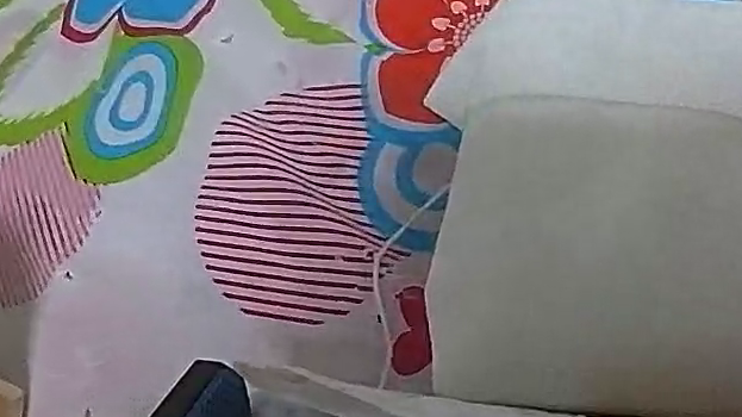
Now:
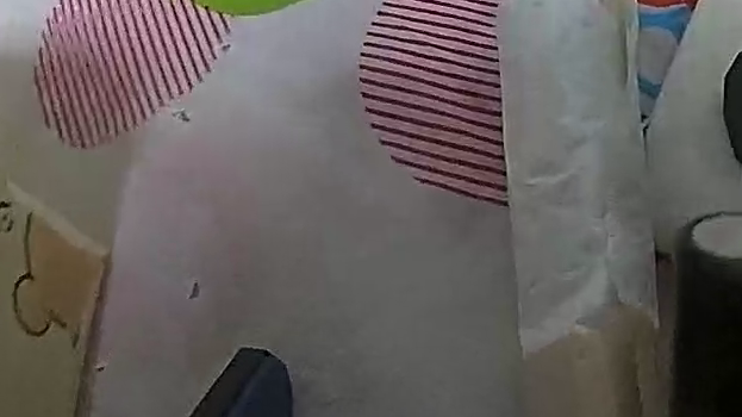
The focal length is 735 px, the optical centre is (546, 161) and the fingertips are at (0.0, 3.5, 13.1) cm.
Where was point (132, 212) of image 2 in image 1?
[39, 357]
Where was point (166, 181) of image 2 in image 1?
[61, 330]
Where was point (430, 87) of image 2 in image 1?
[251, 229]
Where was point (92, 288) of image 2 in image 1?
out of view
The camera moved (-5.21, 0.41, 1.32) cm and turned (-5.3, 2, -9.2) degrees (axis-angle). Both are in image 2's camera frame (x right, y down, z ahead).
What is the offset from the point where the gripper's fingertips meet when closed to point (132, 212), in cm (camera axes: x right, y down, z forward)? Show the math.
Same point in image 1: (39, 357)
Lens distortion: too large to triangulate
Depth ≈ 13.0 cm
Right of the camera ≈ -8.3 cm
Down from the camera ≈ 1.0 cm
Offset = (right, down, depth) - fingertips = (-8.3, 1.0, 13.0) - (0.0, 3.5, 13.1) = (-8.3, -2.5, -0.1) cm
Is that point where the fingertips would close? no
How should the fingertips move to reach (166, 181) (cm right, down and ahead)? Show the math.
Same point in image 1: (61, 330)
Lens distortion: too large to triangulate
Depth ≈ 13.3 cm
Right of the camera ≈ -7.6 cm
Down from the camera ≈ 0.4 cm
Offset = (right, down, depth) - fingertips = (-7.6, 0.4, 13.3) - (0.0, 3.5, 13.1) = (-7.6, -3.1, 0.2) cm
Is that point where the fingertips would close? no
